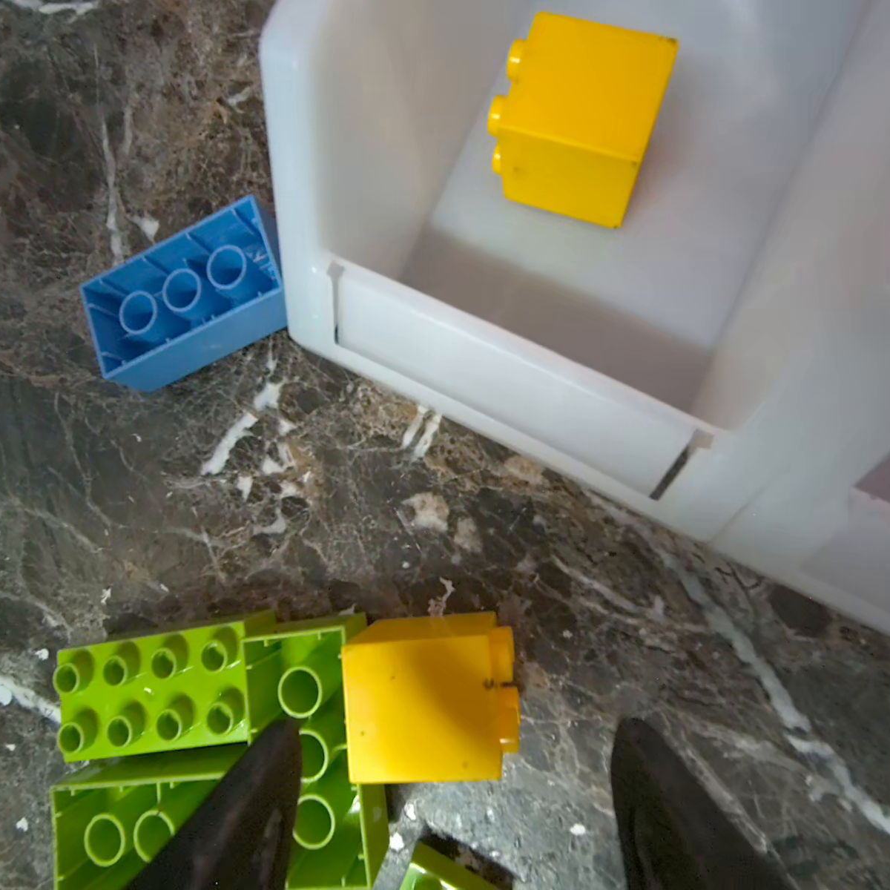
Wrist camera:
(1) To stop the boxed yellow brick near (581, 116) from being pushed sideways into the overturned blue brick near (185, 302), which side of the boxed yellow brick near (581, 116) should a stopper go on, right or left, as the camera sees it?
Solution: Left
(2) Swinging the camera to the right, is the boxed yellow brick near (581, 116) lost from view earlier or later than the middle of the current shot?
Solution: Later
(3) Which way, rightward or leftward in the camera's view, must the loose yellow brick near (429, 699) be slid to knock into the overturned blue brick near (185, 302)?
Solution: Leftward
